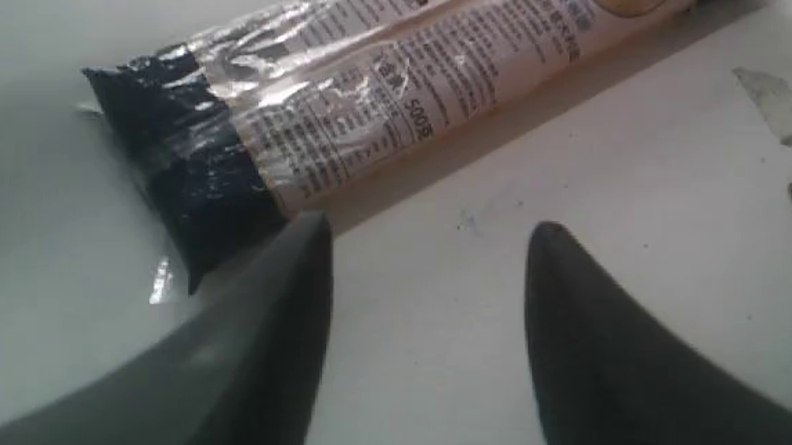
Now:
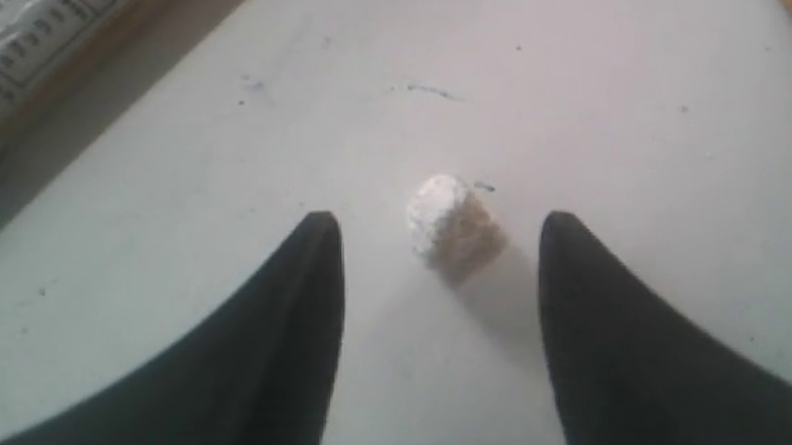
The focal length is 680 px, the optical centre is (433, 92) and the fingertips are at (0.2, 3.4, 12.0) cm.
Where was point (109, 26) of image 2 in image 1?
[403, 156]
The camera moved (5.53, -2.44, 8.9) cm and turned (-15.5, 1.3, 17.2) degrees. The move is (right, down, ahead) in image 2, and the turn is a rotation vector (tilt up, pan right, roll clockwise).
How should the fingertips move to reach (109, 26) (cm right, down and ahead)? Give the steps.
In image 1: (403, 156)
Lens distortion: small
Without the rotation = (403, 156) rotated by (15.5, -1.3, -17.2) degrees = (380, -18)
Disparity in x = 380 - 109 = 271 px
Pixels from centre = 380 - 433 = -53 px
Depth = (focal length * move right - pixels from centre * move ahead) / disparity = (680 * 5.53 - (-53) * 8.9) / 271 = (3760.4 - (-471.7)) / 271 = 4232.1 / 271 = 15.6 cm
Right of the camera = (x - centre x) * depth / focal length = (109 - 433) * 15.6 / 680 = -7.4 cm
Down from the camera = (y - centre y) * depth / focal length = (26 - 92) * 15.6 / 680 = -1.5 cm
Offset = (right, down, depth) - fingertips = (-7.4, -1.5, 15.6) - (0.2, 3.4, 12.0) = (-7.6, -4.9, 3.6) cm
Between the fingers? no
